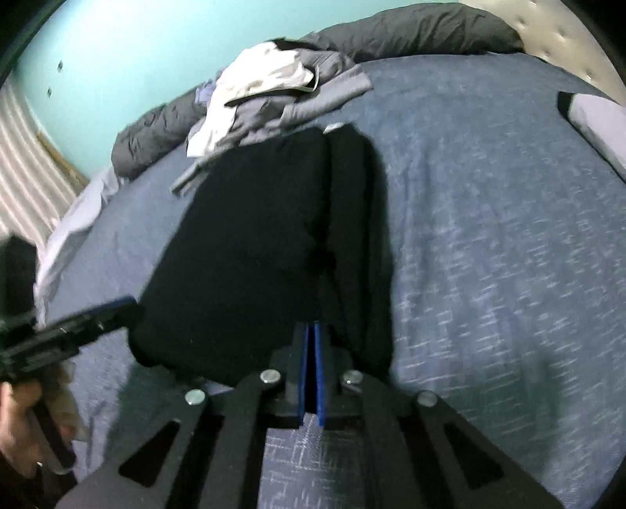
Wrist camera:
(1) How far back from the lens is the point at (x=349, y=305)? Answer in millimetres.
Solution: 114 mm
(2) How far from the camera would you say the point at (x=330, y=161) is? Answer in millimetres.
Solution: 176 mm
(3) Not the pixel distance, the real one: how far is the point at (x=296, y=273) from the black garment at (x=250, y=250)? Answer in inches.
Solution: 1.5 in
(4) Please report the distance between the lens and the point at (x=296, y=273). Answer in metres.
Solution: 0.135 m
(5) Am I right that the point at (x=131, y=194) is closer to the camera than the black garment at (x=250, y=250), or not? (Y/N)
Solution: N
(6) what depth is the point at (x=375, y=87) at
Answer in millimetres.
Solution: 277 mm
